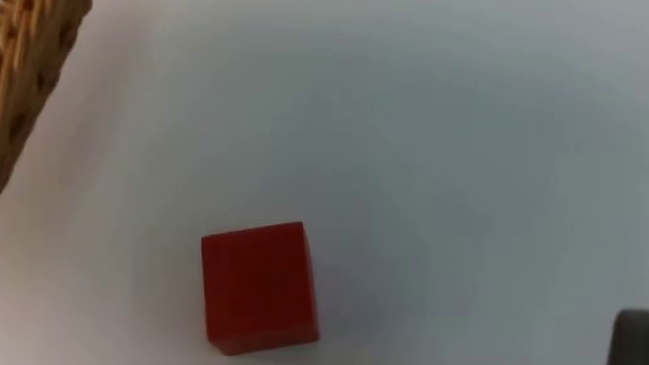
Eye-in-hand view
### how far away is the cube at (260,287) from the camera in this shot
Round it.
It's 0.36 m away.

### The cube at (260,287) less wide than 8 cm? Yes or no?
Yes

